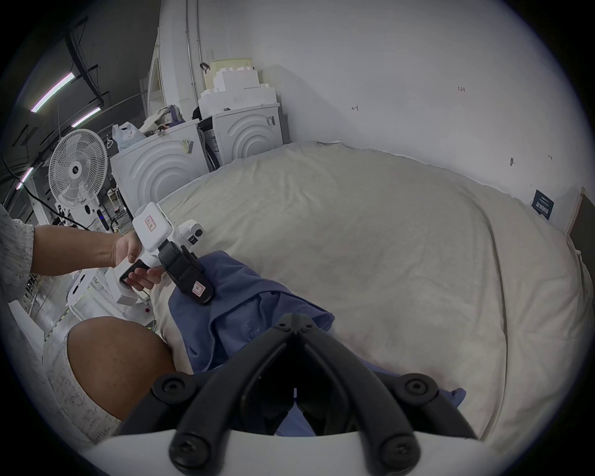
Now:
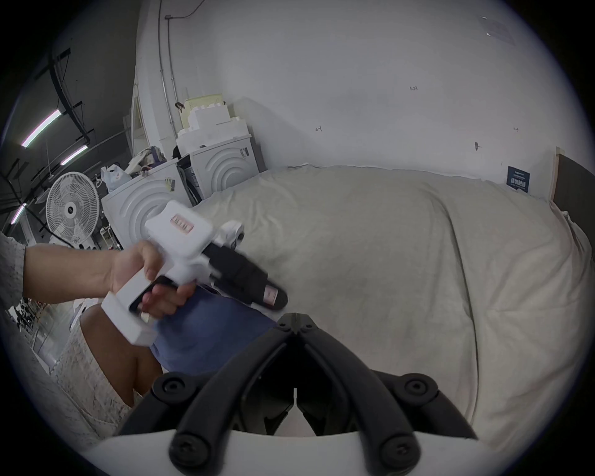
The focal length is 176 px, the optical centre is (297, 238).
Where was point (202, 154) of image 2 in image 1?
[226, 117]
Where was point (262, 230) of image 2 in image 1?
[299, 207]
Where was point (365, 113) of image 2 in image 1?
[407, 102]
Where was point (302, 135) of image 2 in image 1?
[336, 111]
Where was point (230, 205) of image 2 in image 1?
[256, 174]
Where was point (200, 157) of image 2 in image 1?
[223, 120]
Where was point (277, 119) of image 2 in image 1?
[310, 91]
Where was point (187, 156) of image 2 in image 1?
[209, 118]
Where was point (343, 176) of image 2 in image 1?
[380, 161]
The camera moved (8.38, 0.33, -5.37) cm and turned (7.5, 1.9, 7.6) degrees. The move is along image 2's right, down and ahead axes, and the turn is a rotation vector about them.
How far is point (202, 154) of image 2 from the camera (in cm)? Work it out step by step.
Match in image 1: (226, 117)
Lens distortion: too large to triangulate
Depth by eye ≈ 101.2 cm
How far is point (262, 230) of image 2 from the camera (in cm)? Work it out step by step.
Match in image 1: (299, 207)
Lens distortion: small
Corrected for the turn = (299, 207) rotated by (-7.5, -1.9, -7.6) degrees = (291, 231)
Shift in x = 291 - 262 = 29 px
Pixels from centre = 291 - 297 = -6 px
Depth = (focal length · move right - pixels from centre · move ahead) / shift = (176 · 8.38 - (-6) · (-5.37)) / 29 = (1474.88 - 32.22) / 29 = 1442.66 / 29 = 49.7 cm
